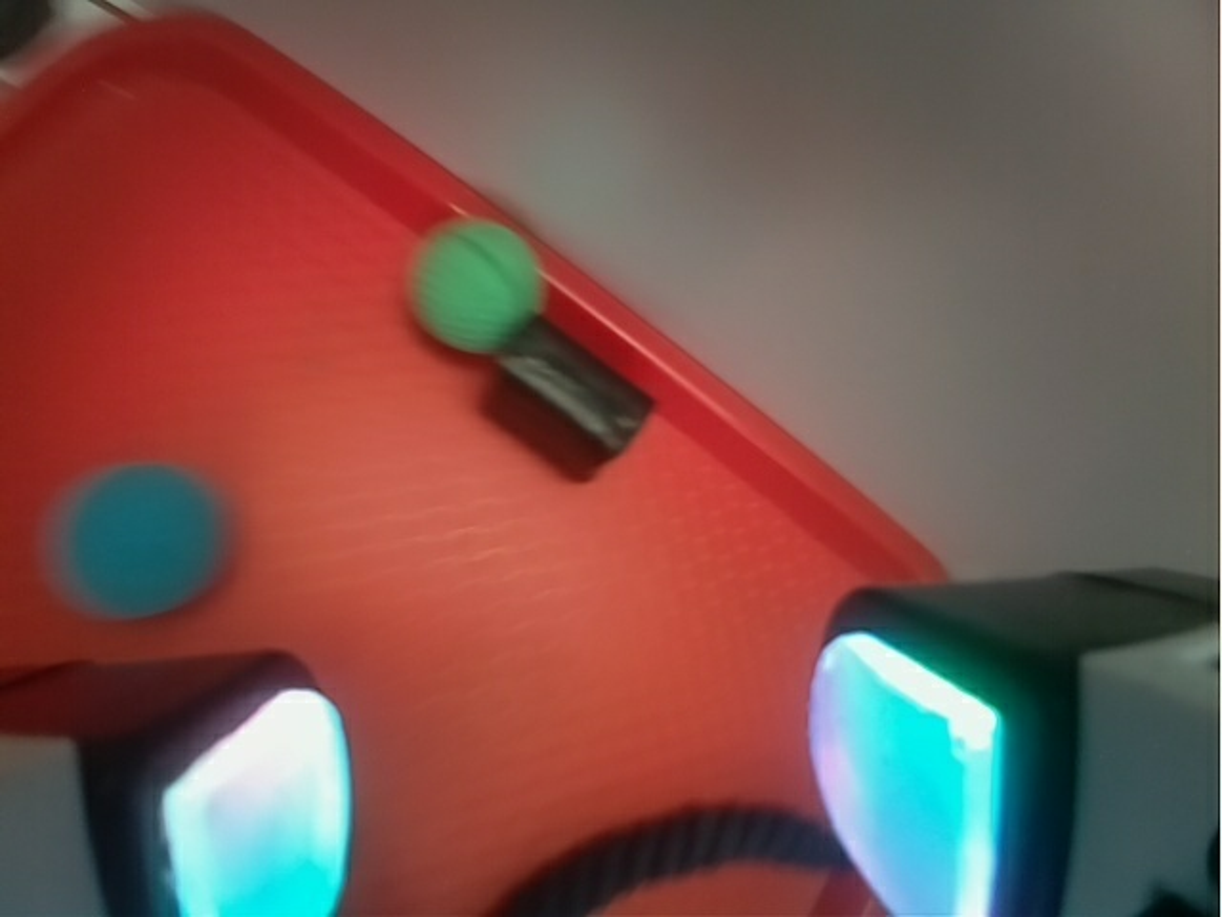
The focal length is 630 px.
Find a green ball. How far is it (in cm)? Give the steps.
Pixel: (478, 277)
Edges: (427, 330), (520, 237)
Size in pixels = sqrt((520 - 427)**2 + (330 - 237)**2) = 132 px
Physical size ~ 4.1 cm
Depth = focal length * physical size / size in pixels = 630 * 4.1 / 132 = 19.6 cm
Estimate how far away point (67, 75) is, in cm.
18.6
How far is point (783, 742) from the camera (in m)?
0.21
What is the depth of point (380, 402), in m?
0.20
